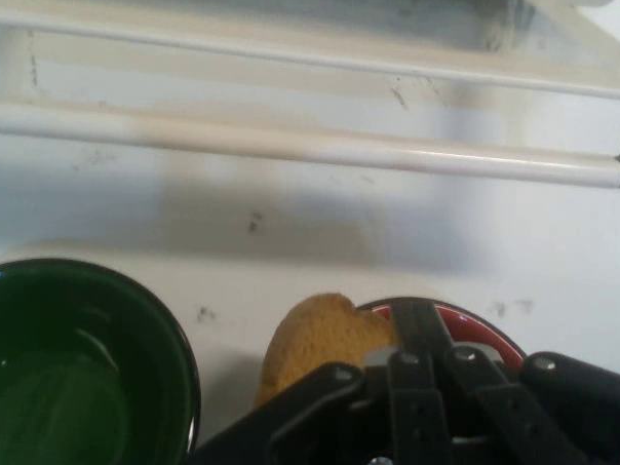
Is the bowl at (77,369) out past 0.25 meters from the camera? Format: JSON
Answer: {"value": true}
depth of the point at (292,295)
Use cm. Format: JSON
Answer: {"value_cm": 40.5}
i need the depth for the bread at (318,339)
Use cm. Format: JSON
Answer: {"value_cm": 29.8}
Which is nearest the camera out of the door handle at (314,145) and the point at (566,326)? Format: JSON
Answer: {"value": "door handle at (314,145)"}
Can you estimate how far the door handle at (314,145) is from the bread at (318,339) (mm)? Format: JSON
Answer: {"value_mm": 96}
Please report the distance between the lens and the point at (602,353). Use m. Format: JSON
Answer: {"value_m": 0.426}
